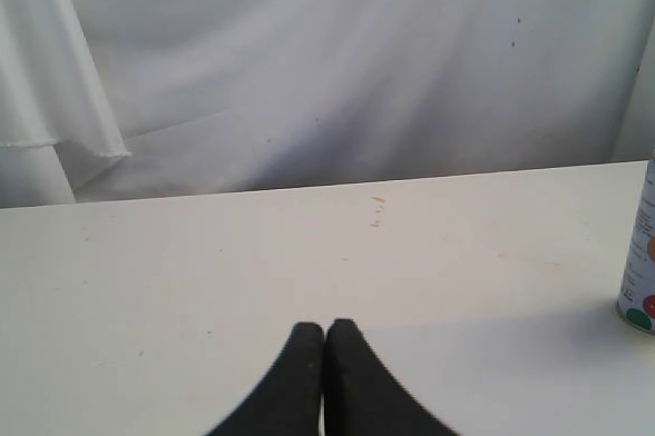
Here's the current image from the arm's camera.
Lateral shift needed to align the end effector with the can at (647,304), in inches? 9.6 to the right
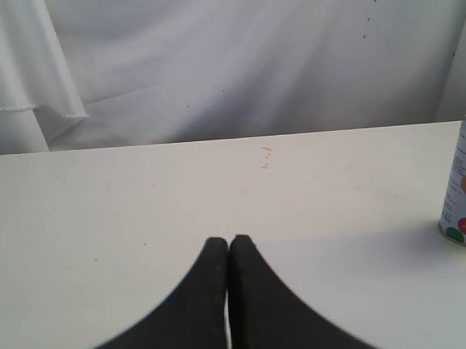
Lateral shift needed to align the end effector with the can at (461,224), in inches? 9.6 to the right
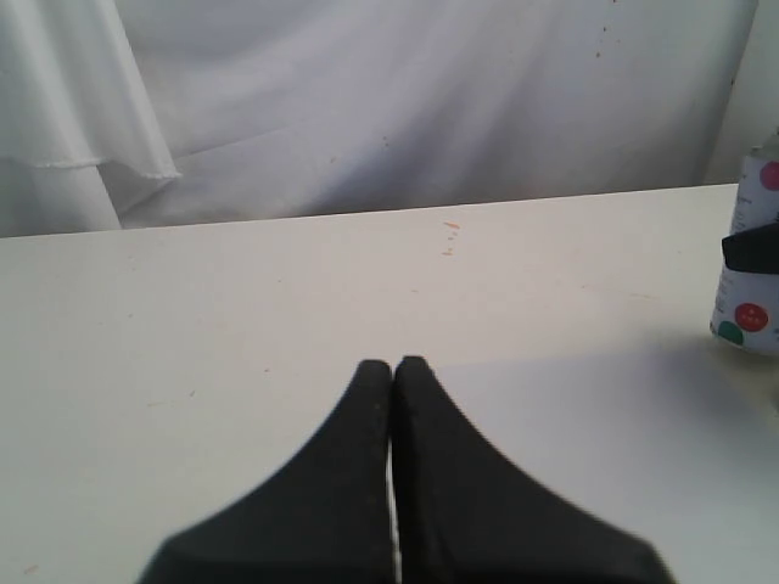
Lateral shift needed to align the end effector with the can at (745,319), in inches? 8.7 to the right
